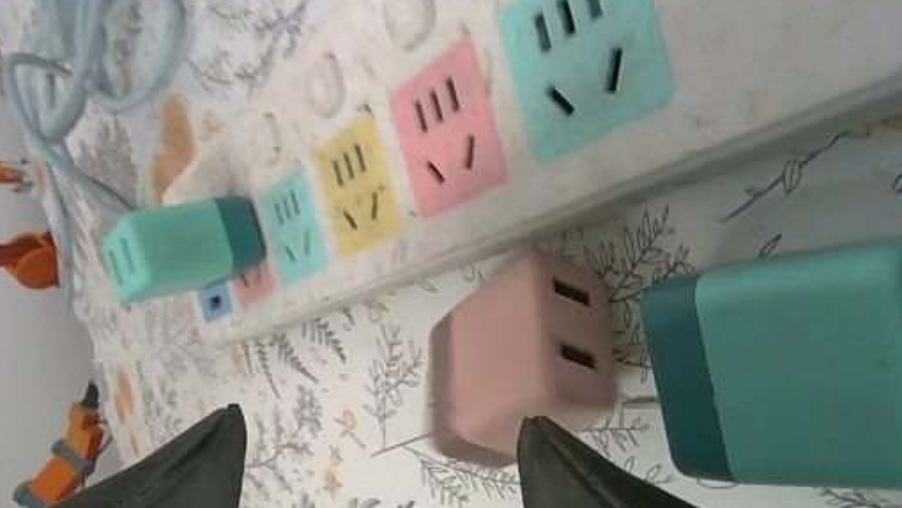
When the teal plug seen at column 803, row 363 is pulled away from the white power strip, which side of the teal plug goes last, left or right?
left
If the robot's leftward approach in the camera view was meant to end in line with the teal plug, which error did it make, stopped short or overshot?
overshot
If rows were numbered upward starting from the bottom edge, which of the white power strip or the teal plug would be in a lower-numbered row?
the teal plug
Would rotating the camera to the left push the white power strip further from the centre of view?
yes
